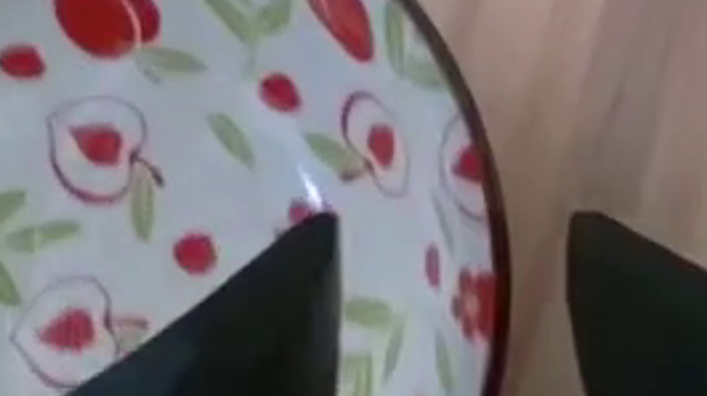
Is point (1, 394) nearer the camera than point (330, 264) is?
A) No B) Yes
A

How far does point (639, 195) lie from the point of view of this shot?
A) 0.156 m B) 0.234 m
A

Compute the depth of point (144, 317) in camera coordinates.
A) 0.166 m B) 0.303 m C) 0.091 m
A

